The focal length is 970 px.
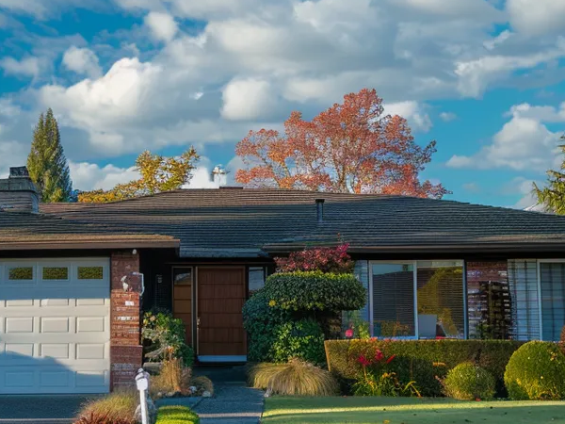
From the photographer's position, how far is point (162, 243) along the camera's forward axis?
15.7 m

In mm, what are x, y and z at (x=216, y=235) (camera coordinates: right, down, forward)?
(-1439, 490, 20902)

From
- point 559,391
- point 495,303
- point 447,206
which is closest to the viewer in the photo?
point 559,391

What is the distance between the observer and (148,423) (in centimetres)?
981

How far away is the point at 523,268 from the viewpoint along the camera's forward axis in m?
18.6

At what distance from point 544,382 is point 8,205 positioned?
11177 millimetres

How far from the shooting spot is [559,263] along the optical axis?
733 inches

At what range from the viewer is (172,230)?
21.1 meters

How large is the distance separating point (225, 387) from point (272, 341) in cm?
116

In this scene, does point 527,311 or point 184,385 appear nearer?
point 184,385

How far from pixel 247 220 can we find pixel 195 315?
9.00 feet

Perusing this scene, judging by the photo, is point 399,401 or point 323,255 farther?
point 323,255

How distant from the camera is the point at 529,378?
49.0ft

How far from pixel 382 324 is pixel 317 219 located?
3.88m

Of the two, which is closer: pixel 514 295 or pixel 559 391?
pixel 559 391

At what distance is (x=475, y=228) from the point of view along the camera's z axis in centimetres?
1918

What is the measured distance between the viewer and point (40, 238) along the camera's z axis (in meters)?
15.7

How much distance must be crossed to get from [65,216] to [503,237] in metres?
9.20

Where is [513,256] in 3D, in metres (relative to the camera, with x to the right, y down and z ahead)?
(4.34, 0.83, 18.47)

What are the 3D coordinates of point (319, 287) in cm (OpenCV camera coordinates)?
(63, 128, 1665)

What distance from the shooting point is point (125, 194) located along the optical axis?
40.5 m

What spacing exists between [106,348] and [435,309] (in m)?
6.36

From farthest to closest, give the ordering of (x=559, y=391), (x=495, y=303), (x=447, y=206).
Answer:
(x=447, y=206)
(x=495, y=303)
(x=559, y=391)
